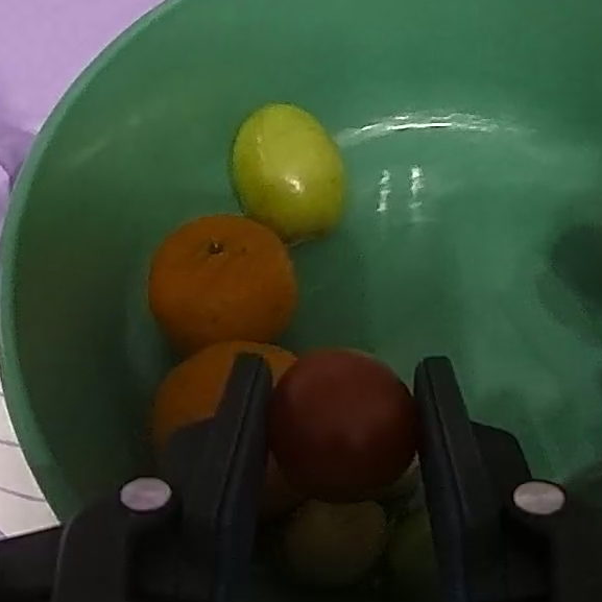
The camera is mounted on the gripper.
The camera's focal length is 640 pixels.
Distance to the camera of the brown round fruit near (x=339, y=415), compared with the yellow-green fruit near (x=287, y=161): closer.
In the photo, the brown round fruit near (x=339, y=415) appears, relative to the green bowl near (x=543, y=128), more to the left.
If the yellow-green fruit near (x=287, y=161) were picked up and set down at the green bowl near (x=543, y=128), it would have traveled across the image to the right.
the depth move for the green bowl near (x=543, y=128) to reach the brown round fruit near (x=339, y=415), relative to the camera, is closer
Vertical direction of the yellow-green fruit near (x=287, y=161) from the brown round fruit near (x=339, y=415) in the frame: up
